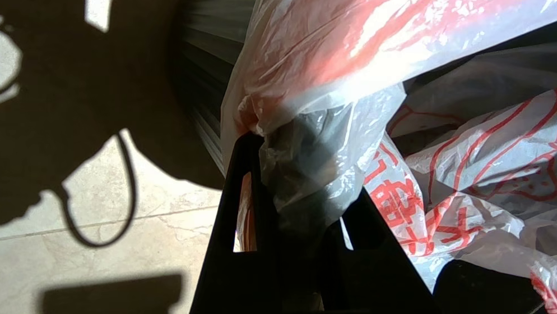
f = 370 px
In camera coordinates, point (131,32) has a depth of 13 inches.
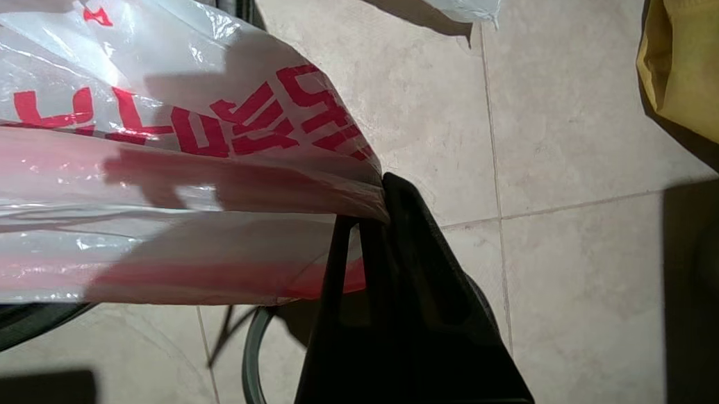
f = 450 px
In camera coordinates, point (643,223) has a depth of 19 inches.
